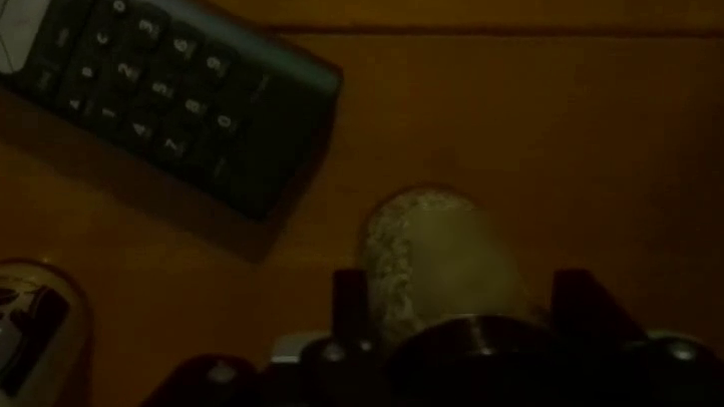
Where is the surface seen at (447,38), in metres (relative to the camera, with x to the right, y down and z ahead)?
(0.027, -0.052, 0.233)

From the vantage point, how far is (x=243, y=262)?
0.843ft

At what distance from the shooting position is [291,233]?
254 mm

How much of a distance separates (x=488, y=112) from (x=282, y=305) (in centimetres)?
9.9

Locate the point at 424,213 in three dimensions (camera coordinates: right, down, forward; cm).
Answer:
(1.7, 0.3, 20.2)

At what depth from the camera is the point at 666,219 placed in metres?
0.262

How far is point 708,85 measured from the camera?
0.245 m

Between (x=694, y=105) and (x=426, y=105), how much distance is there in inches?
3.46

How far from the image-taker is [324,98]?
21.1cm

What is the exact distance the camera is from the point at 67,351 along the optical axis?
0.230 meters

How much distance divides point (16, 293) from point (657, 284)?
220 millimetres

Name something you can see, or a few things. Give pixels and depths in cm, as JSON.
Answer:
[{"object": "black remote control", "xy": [115, 45], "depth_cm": 20.5}, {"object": "small dark-lidded jar", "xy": [441, 261], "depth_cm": 17.0}]

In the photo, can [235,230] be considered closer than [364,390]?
No

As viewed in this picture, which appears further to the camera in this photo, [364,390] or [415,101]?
[415,101]

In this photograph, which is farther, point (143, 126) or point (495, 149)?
point (495, 149)

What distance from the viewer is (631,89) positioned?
0.244 metres

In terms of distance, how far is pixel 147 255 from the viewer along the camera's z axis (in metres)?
0.253

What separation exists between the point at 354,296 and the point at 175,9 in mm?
103
